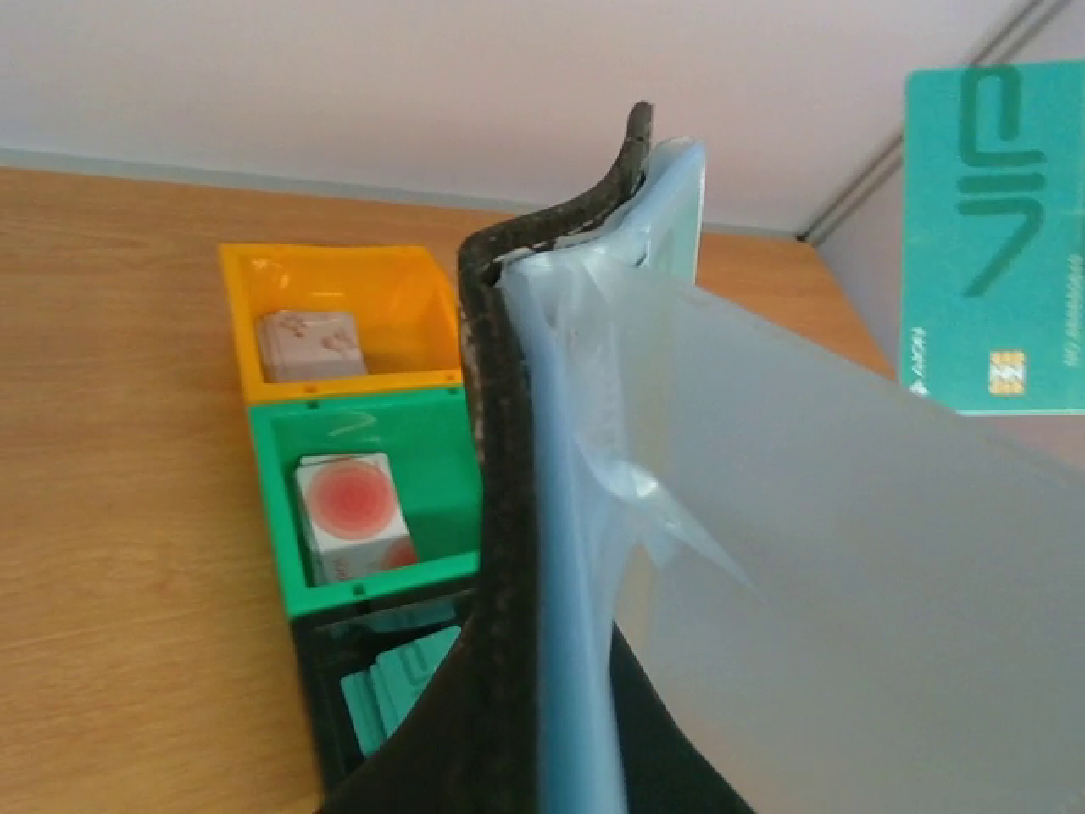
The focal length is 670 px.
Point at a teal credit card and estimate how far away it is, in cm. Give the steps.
Position in the image: (992, 289)
Opposite edges: (991, 66), (991, 412)
Span in pixels = 412 - 66 = 346 px
True span: about 8.4 cm
Distance = focal length * true span / span in pixels = 670 * 8.4 / 346 = 16.3 cm
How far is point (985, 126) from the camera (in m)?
0.160
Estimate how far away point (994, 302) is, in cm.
16.3
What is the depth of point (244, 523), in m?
0.408
